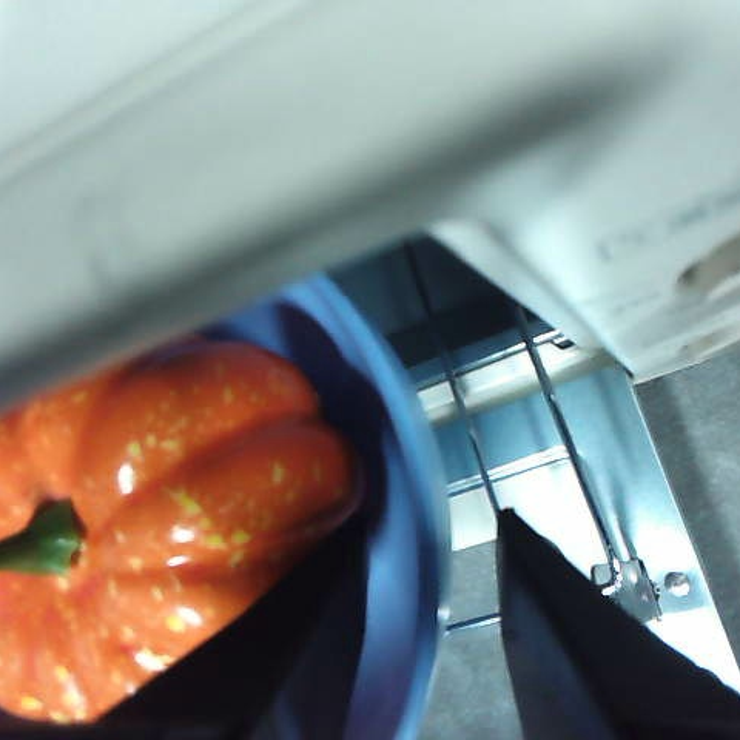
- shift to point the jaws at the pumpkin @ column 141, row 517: left by 0.046m, then up by 0.011m
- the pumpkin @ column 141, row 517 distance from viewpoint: 0.110m
